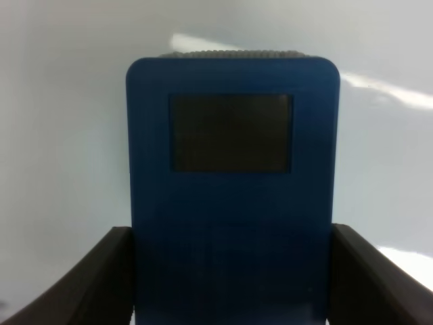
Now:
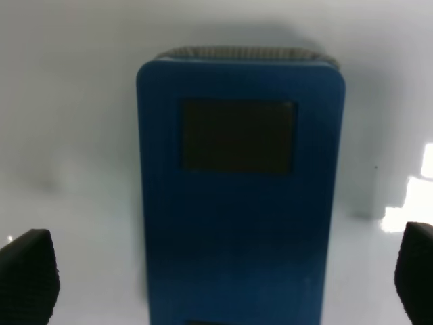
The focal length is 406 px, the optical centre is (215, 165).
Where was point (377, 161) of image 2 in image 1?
out of view
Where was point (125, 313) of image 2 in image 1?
out of view
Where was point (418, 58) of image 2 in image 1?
out of view
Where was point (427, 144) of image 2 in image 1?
out of view
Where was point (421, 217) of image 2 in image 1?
out of view
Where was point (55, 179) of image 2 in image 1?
out of view
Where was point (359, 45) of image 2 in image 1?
out of view
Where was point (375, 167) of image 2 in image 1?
out of view
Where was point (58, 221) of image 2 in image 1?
out of view
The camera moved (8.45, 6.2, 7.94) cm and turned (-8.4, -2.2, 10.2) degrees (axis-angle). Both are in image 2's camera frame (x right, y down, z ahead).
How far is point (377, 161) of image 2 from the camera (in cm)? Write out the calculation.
Same point in image 1: out of view, so can't triangulate
Depth: about 13.6 cm
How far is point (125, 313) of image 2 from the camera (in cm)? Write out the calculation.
Same point in image 1: out of view, so can't triangulate
Depth: about 16.5 cm
